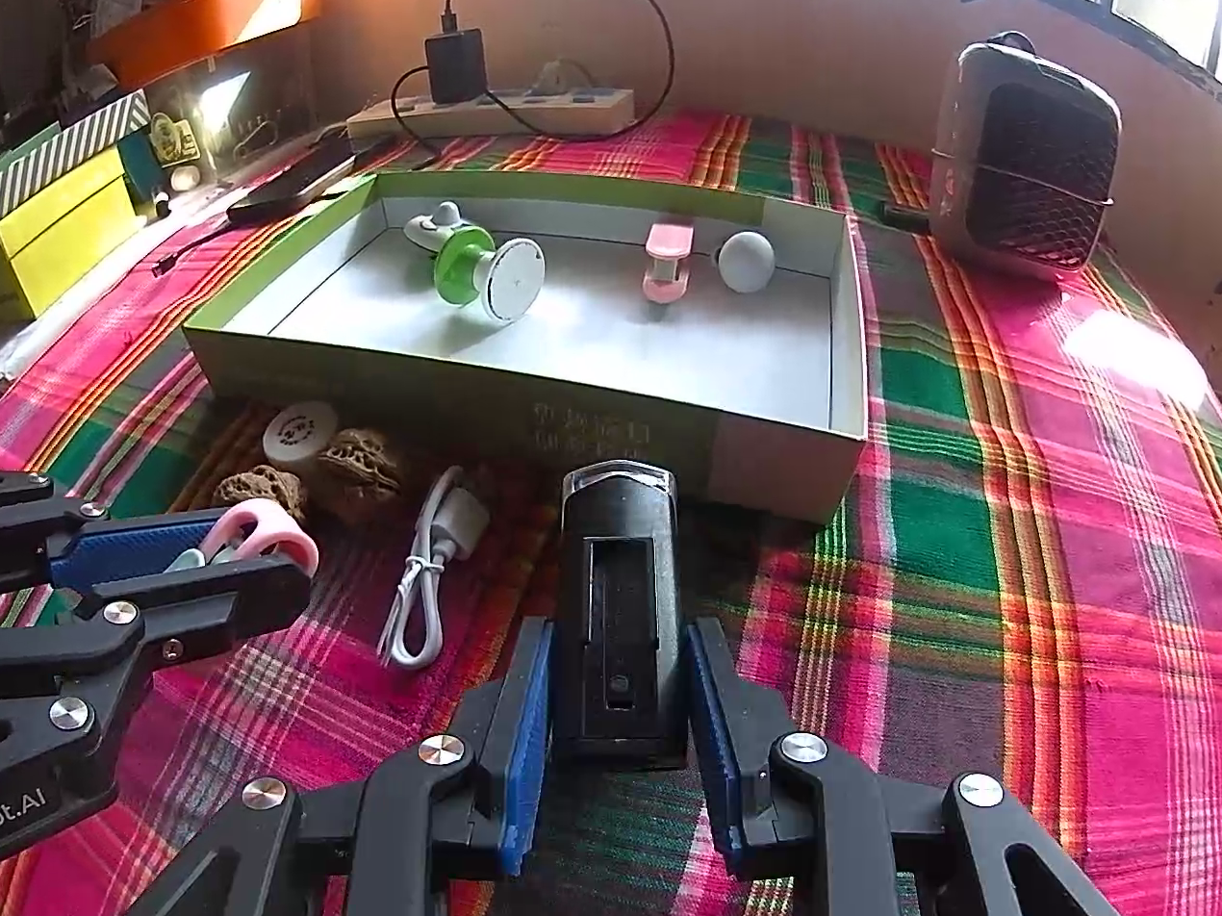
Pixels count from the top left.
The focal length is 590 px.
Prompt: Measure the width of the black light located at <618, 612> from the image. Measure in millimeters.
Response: 25

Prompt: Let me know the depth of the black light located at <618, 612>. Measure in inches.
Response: 4.4

